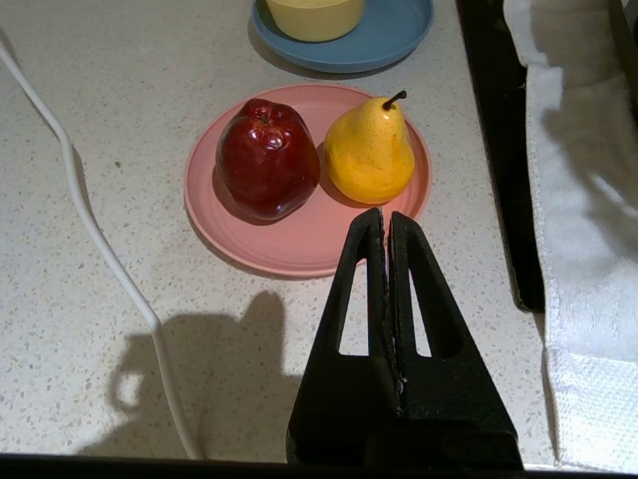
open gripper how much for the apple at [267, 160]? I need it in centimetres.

7.3 centimetres, roughly.

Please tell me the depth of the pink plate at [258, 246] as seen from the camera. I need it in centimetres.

Approximately 32.3 centimetres.

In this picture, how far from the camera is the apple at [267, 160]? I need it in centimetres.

27.9 centimetres.

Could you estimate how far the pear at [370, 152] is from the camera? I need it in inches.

The camera is 11.7 inches from the pear at [370, 152].

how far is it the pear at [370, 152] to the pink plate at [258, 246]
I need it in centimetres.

I get 10.7 centimetres.

